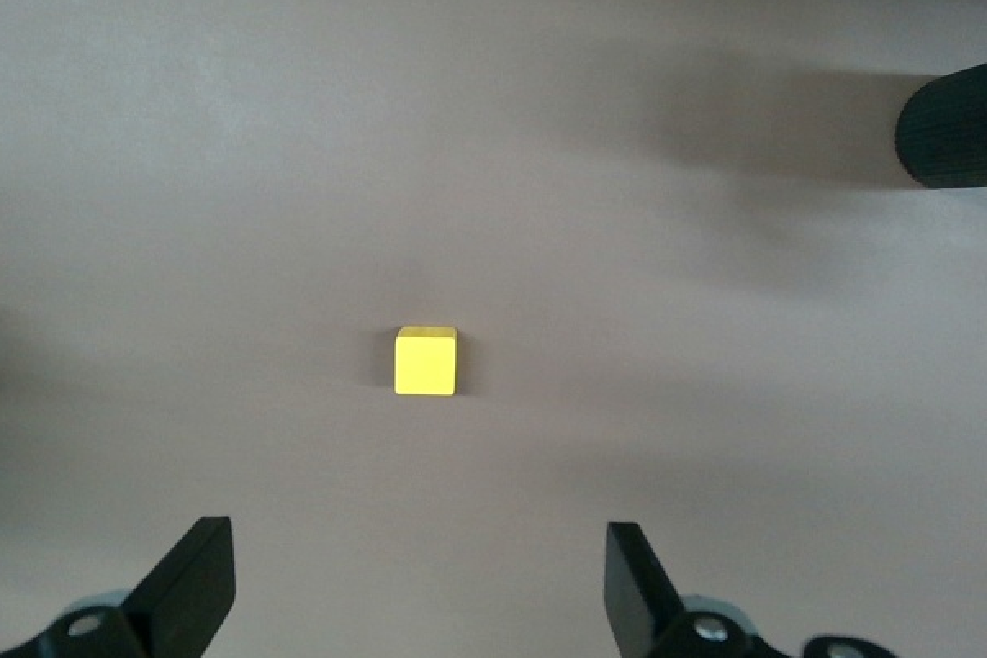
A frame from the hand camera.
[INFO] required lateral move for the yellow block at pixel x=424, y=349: left
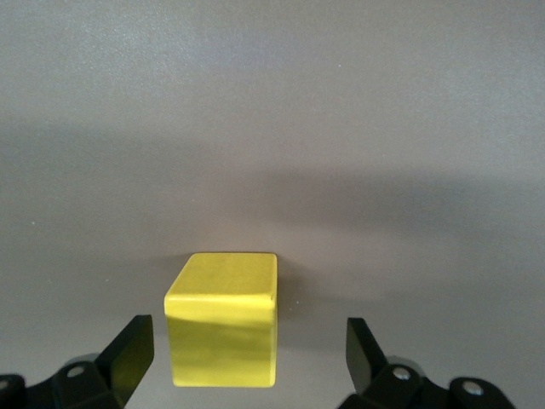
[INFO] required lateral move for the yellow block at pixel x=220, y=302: left
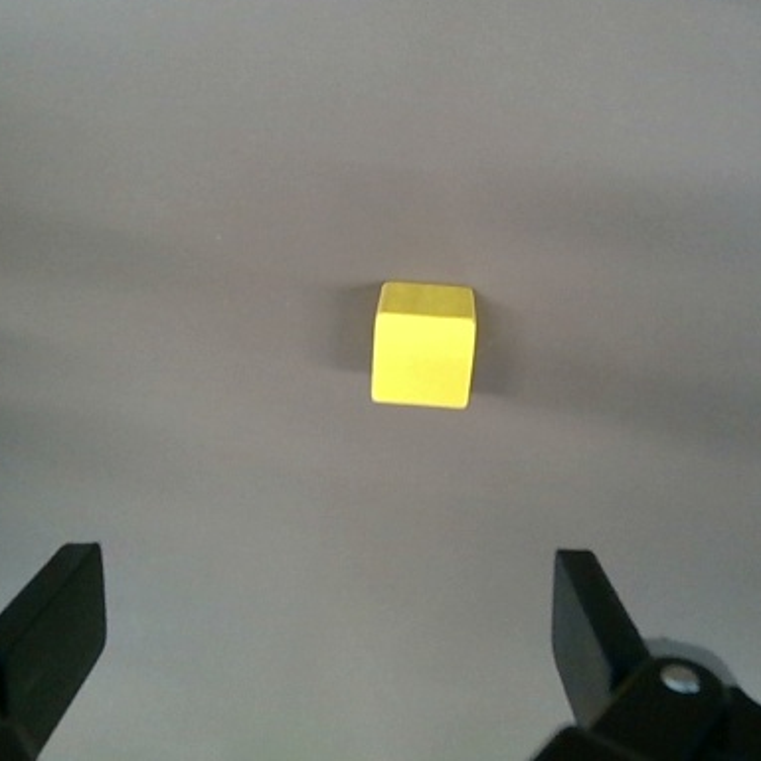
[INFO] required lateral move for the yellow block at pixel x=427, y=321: right
